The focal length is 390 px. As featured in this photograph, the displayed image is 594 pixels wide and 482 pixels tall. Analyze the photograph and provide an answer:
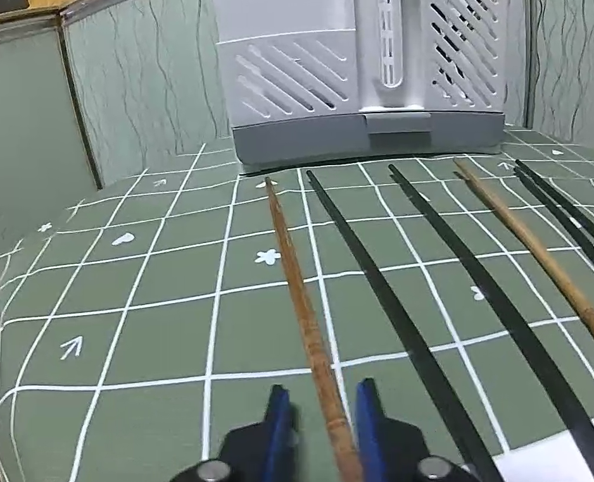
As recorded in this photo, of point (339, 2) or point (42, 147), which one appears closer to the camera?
point (339, 2)

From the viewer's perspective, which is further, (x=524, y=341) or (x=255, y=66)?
(x=255, y=66)

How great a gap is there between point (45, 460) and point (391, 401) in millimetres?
130

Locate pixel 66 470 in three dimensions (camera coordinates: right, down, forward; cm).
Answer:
(-8.3, 7.6, 10.1)

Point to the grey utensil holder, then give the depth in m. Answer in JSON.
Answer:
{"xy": [359, 69], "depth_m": 0.285}

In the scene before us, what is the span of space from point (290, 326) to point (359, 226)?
0.279 feet

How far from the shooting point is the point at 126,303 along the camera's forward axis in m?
0.182

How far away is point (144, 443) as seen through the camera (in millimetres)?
112

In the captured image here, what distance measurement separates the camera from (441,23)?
0.261m

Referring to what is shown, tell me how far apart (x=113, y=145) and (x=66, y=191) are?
143 millimetres

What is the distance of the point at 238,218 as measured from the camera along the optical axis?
244 mm

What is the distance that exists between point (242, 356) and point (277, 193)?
0.145m

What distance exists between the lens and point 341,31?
265 millimetres

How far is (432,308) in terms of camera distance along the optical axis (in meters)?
0.154

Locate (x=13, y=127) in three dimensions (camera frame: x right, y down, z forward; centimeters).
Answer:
(-53.1, -23.9, 57.1)

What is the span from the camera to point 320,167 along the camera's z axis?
305 mm

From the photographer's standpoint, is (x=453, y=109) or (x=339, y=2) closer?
(x=339, y=2)

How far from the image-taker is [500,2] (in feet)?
0.818

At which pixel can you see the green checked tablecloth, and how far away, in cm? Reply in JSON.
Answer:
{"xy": [131, 291], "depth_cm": 19.0}
